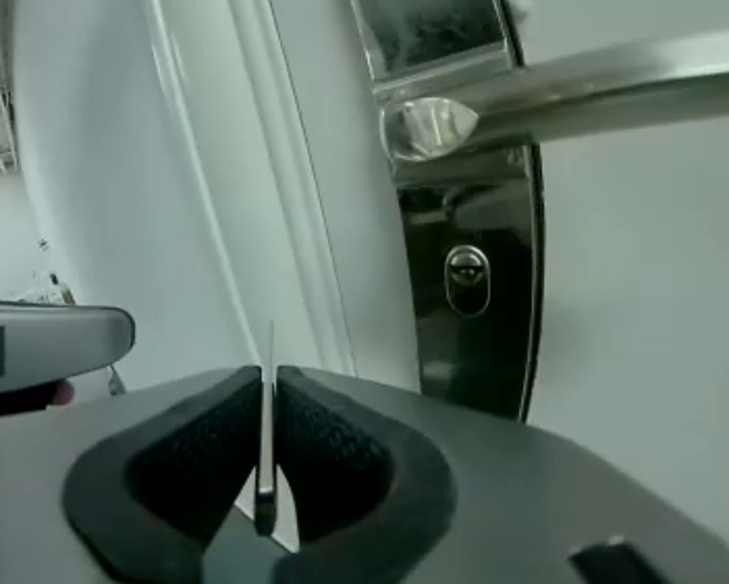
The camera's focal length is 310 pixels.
From the look of it, the spot at [318, 11] is 0.130 m from the camera.
Looking through the camera, the keyhole at [462, 279] is about 0.162 m away.
As for the spot at [142, 181] and the spot at [397, 117], the farther away is the spot at [142, 181].
Depth-wise, of the spot at [198, 321] and the spot at [246, 23], the nearer is the spot at [246, 23].
